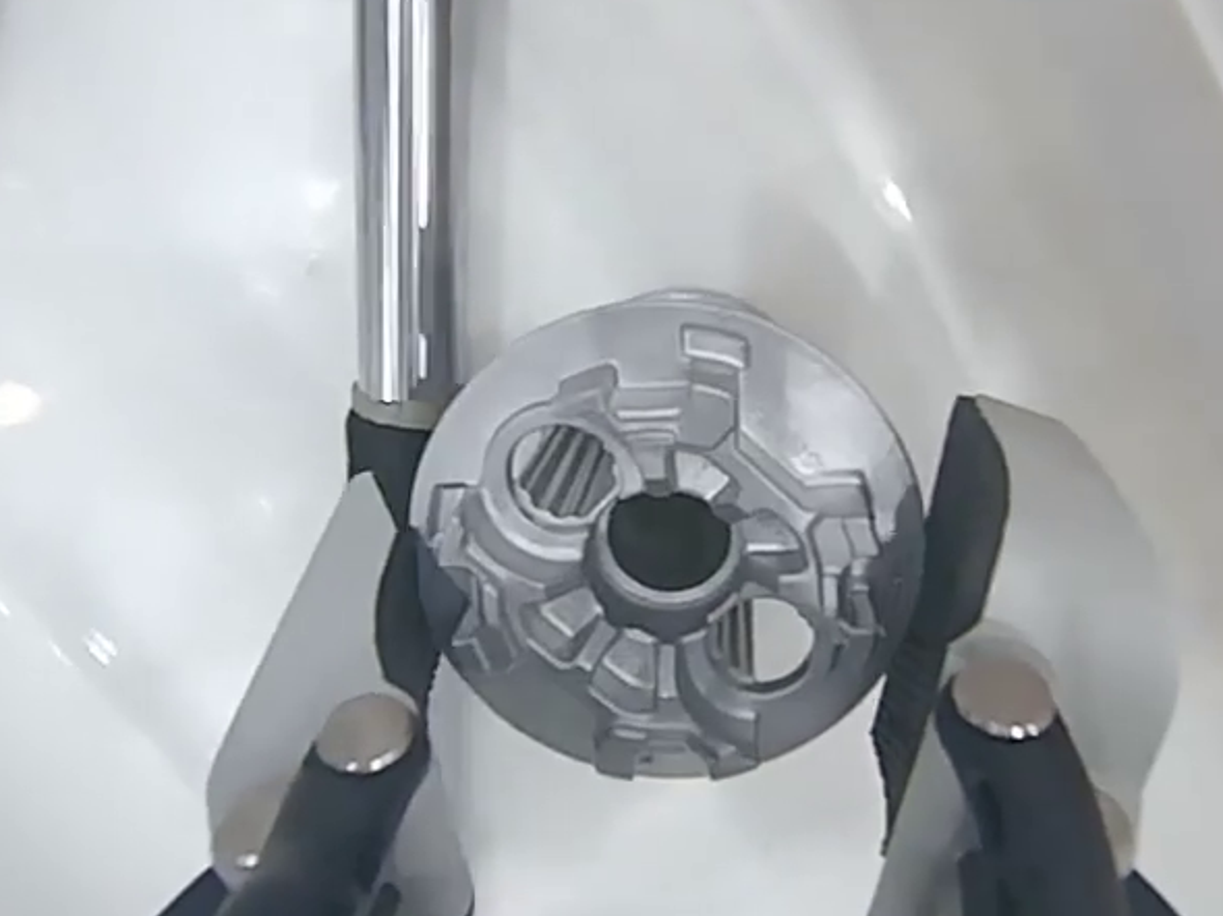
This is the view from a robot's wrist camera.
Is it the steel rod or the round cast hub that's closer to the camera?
the round cast hub

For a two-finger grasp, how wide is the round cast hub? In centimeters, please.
6 cm

